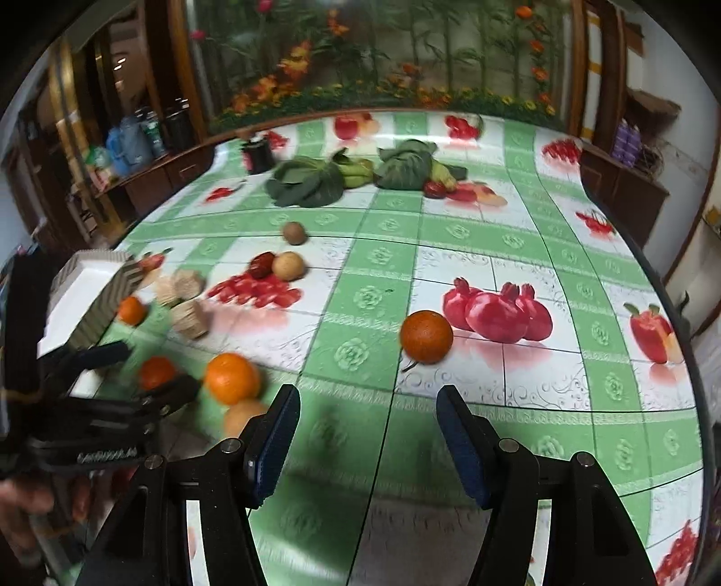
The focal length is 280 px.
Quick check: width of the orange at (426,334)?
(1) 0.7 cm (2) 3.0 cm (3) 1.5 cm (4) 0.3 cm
(2)
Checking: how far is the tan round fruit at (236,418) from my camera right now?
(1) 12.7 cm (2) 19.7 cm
(1)
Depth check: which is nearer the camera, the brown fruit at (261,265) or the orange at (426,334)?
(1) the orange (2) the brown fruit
(1)
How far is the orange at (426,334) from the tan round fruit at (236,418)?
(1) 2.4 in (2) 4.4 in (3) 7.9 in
(2)
